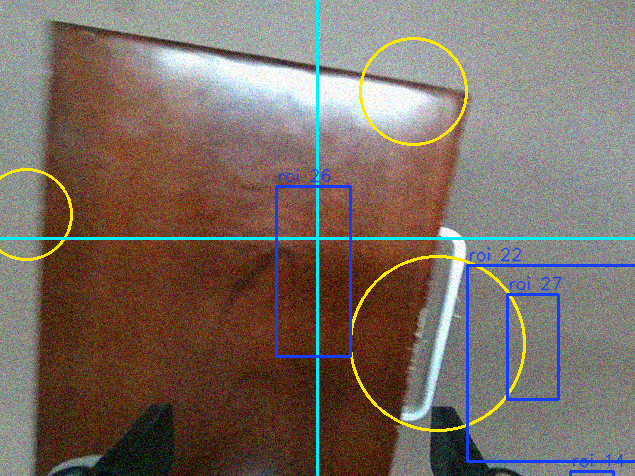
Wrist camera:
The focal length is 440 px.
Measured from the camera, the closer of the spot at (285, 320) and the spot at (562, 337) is the spot at (285, 320).
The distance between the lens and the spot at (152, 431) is 5.3 inches.
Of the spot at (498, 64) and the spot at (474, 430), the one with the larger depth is the spot at (474, 430).
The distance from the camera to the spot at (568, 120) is 18.4 inches.
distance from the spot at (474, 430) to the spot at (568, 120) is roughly 15.0 inches
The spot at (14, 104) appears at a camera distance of 19.0 inches.
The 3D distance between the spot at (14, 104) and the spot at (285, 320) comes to 16.1 inches.
